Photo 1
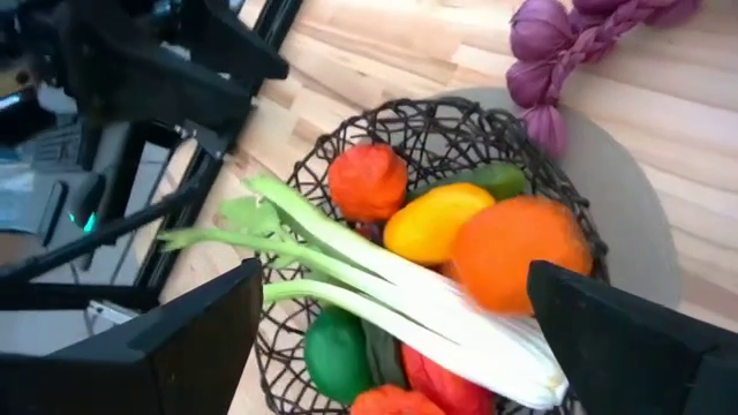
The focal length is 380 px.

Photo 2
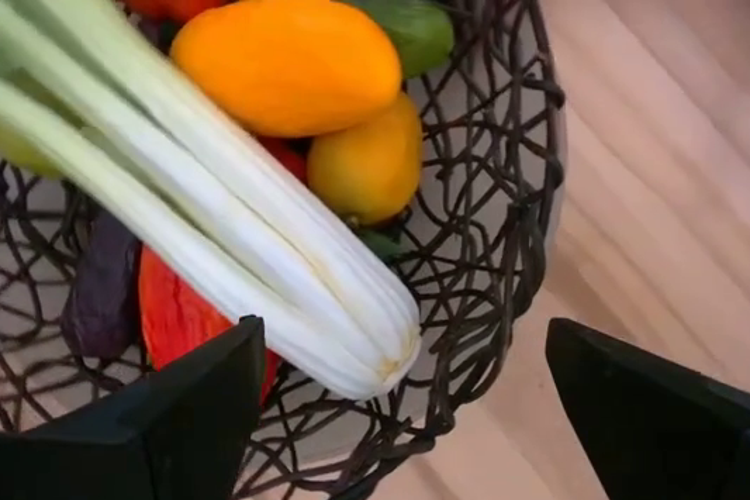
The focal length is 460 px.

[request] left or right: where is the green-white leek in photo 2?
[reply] Left
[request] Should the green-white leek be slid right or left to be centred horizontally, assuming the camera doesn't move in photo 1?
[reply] Left
